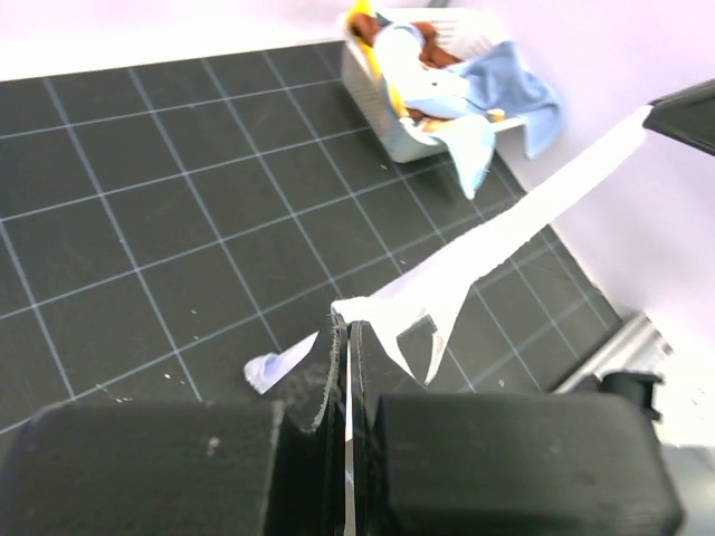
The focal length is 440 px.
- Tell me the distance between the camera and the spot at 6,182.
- About 49.3 cm.
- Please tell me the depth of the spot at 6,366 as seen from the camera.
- About 42.3 cm.
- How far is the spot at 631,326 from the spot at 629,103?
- About 38.3 cm.
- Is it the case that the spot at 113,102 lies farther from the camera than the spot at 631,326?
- No.
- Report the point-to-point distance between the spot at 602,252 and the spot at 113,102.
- About 85.3 cm.
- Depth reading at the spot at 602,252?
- About 82.8 cm.
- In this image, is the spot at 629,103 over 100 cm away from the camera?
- No.
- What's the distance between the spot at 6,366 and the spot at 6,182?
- About 21.4 cm.
